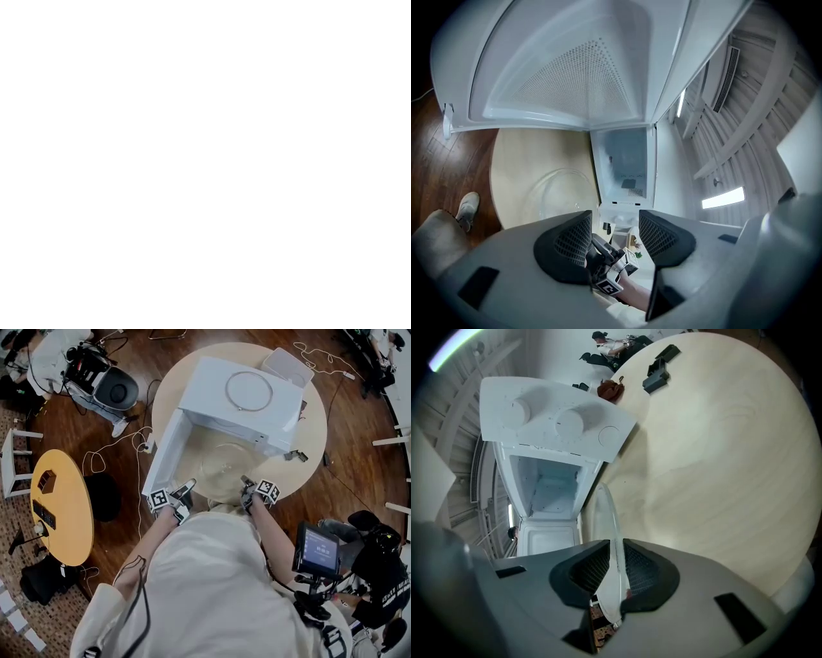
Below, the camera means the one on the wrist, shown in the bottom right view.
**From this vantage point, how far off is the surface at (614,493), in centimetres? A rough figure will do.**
20 centimetres

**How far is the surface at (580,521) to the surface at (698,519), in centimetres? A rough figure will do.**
42 centimetres

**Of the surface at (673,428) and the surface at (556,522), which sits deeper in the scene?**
the surface at (556,522)

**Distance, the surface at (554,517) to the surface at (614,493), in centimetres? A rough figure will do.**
32 centimetres

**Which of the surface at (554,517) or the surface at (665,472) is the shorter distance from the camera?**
the surface at (665,472)

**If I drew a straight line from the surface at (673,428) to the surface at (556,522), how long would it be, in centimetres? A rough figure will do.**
46 centimetres

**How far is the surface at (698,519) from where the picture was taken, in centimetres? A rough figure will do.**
8 centimetres

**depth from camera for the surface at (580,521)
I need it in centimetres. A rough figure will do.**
41 centimetres

